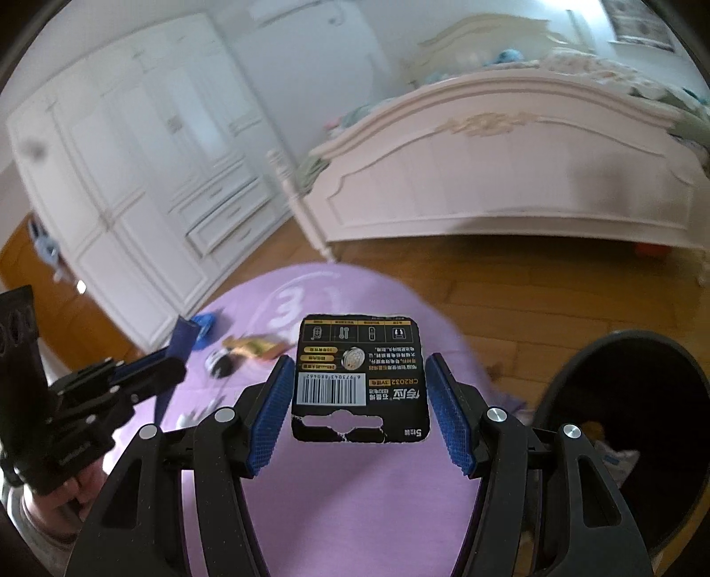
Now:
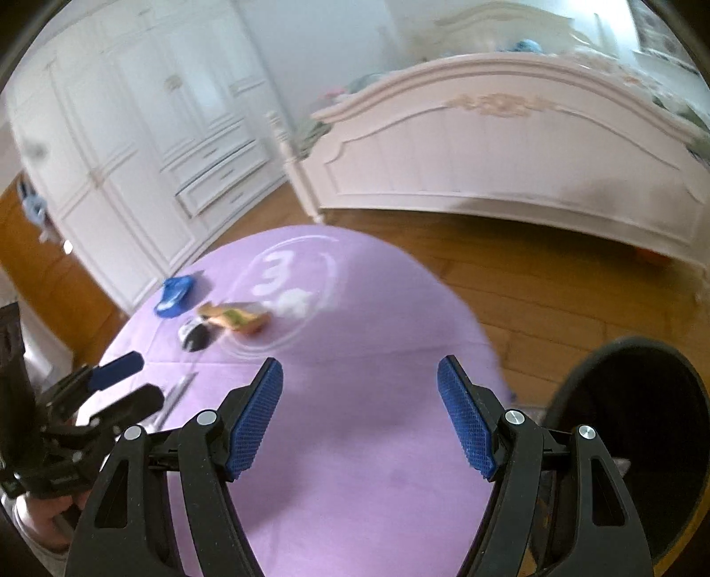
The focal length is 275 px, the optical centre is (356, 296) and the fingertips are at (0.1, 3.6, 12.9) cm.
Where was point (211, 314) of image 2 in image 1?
[235, 345]
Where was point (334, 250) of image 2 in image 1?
[338, 285]
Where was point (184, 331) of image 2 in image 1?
[211, 362]
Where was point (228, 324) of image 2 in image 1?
[250, 353]
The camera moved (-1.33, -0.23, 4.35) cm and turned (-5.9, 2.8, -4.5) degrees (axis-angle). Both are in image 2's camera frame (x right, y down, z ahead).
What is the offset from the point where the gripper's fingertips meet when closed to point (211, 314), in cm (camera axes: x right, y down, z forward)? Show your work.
Match in image 1: (235, 345)
Lens distortion: too large to triangulate
Depth by eye ≈ 26.6 cm
Right of the camera ≈ -15.6 cm
Down from the camera ≈ 2.0 cm
From the fingertips = (right, down, depth) - fingertips = (-15.6, 2.0, 26.6) - (0.1, 3.6, 12.9) = (-15.7, -1.6, 13.7) cm
Between the fingers? no
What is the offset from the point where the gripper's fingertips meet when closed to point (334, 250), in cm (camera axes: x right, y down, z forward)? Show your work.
Match in image 1: (338, 285)
Lens distortion: small
With the camera's turn undone = (338, 285) rotated by (5.9, -2.8, 4.5) degrees = (326, 254)
Shift in x = 326 - 334 = -8 px, too small to triangulate
Depth by eye ≈ 27.2 cm
Right of the camera = (x - centre x) × depth / focal length = (334 - 356) × 27.2 / 275 = -2.2 cm
Down from the camera = (y - centre y) × depth / focal length = (250 - 296) × 27.2 / 275 = -4.5 cm
From the fingertips = (right, down, depth) - fingertips = (-2.2, -4.5, 27.2) - (0.1, 3.6, 12.9) = (-2.3, -8.1, 14.3) cm
Between the fingers? no
